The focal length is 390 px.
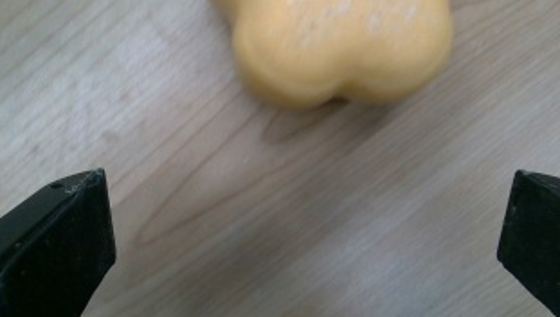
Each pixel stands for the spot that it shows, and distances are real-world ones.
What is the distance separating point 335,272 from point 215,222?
4.1 cm

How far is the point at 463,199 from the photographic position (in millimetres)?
123

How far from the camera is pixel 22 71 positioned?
0.111 m

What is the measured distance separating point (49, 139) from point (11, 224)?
0.057 metres

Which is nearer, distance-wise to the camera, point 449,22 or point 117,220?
point 449,22

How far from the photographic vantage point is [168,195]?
0.382 feet

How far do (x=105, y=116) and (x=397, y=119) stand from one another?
8.7 centimetres

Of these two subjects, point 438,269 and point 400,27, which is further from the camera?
point 438,269

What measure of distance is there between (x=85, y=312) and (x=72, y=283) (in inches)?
2.22

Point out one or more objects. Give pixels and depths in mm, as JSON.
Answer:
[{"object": "table", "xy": [243, 305], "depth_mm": 121}]

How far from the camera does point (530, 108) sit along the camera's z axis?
123mm

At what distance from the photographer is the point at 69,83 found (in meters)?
0.112

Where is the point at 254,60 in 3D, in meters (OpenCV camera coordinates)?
(-0.006, -0.021, 0.086)

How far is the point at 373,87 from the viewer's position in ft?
0.297

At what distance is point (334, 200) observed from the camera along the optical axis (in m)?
0.120

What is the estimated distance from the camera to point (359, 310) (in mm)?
124

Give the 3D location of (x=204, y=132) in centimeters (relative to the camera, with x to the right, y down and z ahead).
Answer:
(-2.3, -0.8, 11.6)
